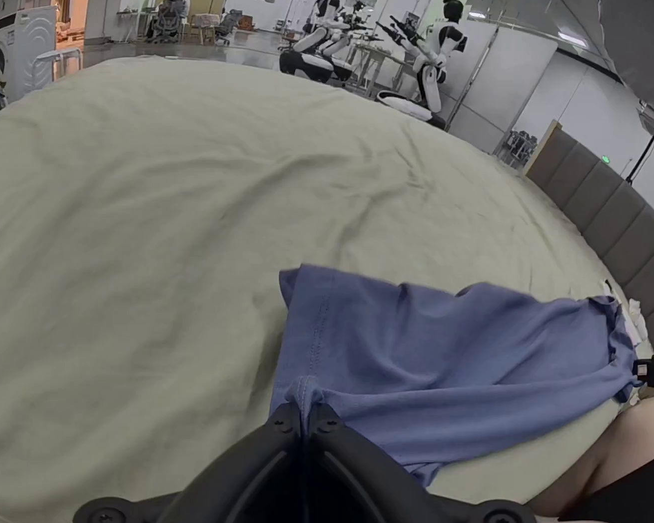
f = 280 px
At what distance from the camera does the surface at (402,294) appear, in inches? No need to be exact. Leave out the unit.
8

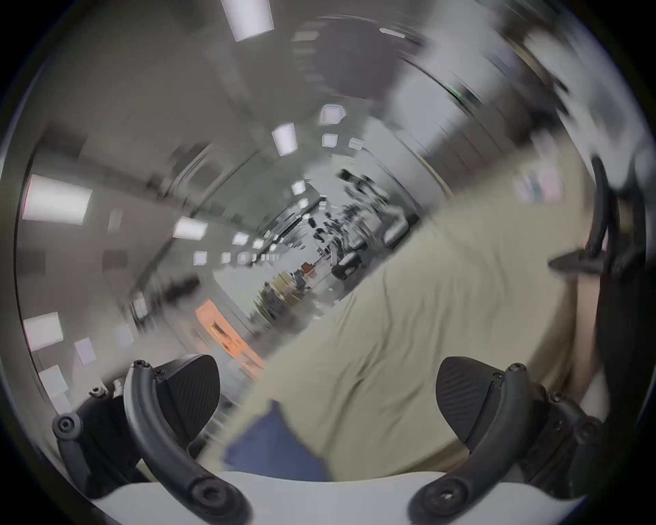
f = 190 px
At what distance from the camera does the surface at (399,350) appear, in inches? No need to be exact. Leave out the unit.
19

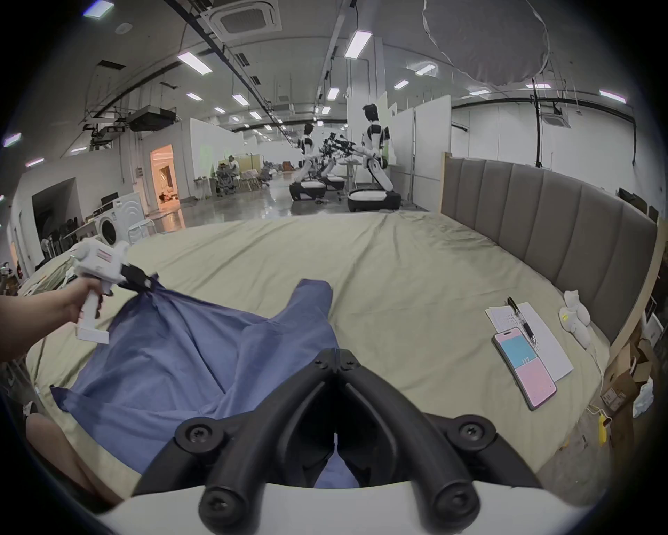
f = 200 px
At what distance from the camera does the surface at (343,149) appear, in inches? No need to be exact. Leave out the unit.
99

